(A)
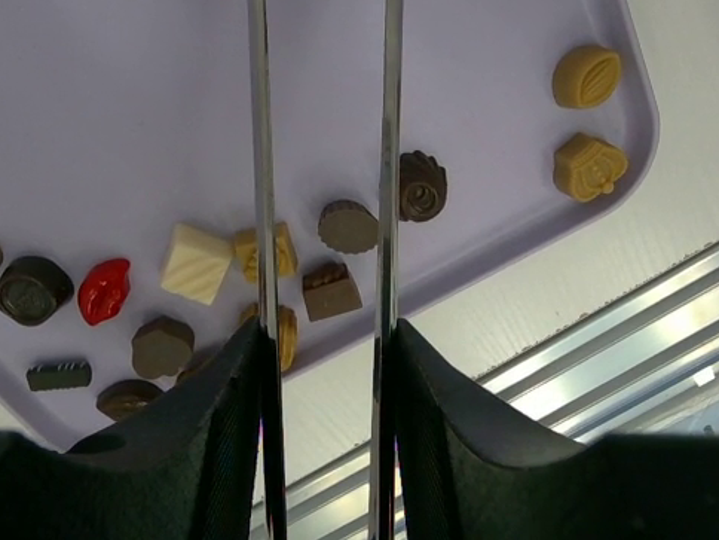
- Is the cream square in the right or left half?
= left
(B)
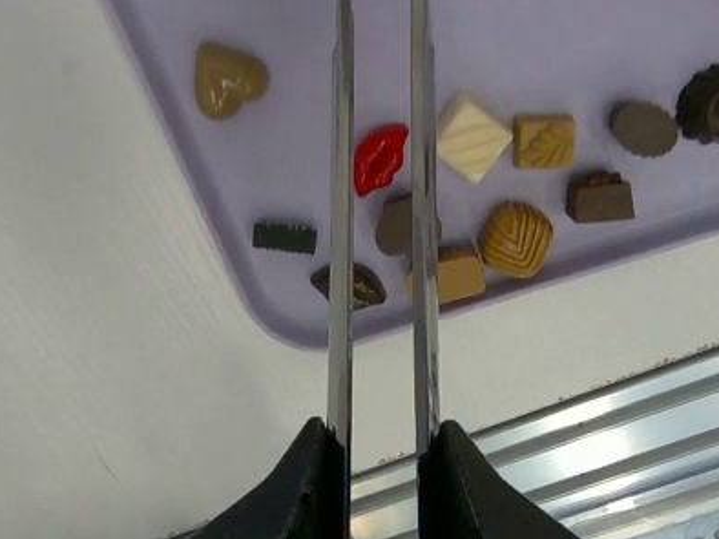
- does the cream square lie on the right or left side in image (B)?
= right
